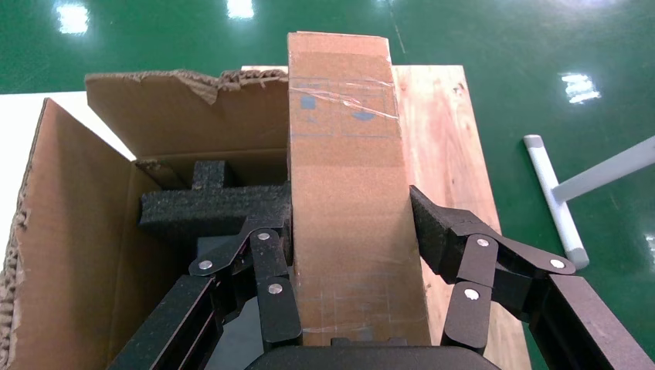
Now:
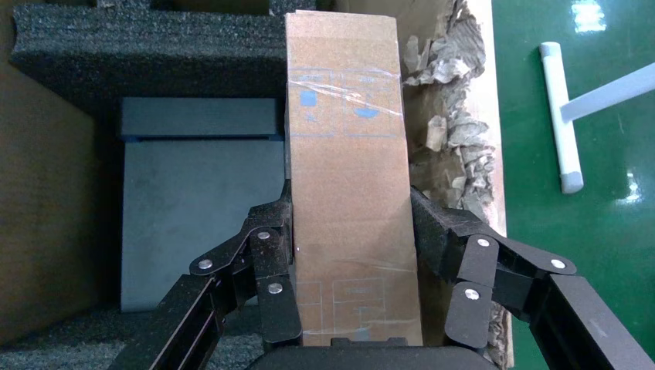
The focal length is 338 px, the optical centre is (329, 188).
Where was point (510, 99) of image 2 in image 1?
[504, 186]
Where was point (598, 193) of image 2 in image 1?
[606, 268]
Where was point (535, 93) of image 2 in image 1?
[527, 179]
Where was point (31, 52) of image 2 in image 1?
[152, 222]
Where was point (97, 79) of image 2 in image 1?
[185, 230]
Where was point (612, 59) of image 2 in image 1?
[592, 144]
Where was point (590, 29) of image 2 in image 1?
[565, 121]
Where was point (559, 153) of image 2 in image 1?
[559, 232]
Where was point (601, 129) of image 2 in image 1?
[595, 206]
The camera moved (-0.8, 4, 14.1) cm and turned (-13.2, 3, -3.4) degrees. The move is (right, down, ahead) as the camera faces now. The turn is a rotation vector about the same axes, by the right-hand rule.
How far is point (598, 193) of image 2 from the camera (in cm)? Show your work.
Same point in image 1: (606, 268)
Lens distortion: small
Corrected for the turn = (606, 268) rotated by (13.2, -3, 3.4) degrees = (567, 202)
Disparity in x = 567 − 598 = -31 px
Pixels from centre = 567 − 329 = 238 px
Depth = (focal length × move right − pixels from centre × move ahead) / disparity = (338 × (-0.8) − 238 × 14.1) / (-31) = (-270.4 − 3355.8) / (-31) = -3626.2 / (-31) = 117.0 cm
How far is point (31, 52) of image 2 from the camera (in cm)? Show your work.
Same point in image 1: (152, 222)
Lens distortion: small
Corrected for the turn = (152, 222) rotated by (13.2, -3, 3.4) degrees = (128, 132)
Disparity in x = 128 − 31 = 97 px
Pixels from centre = 128 − 329 = -201 px
Depth = (focal length × move right − pixels from centre × move ahead) / disparity = (338 × (-0.8) − (-201) × 14.1) / 97 = (-270.4 − (-2834.1)) / 97 = 2563.7 / 97 = 26.4 cm
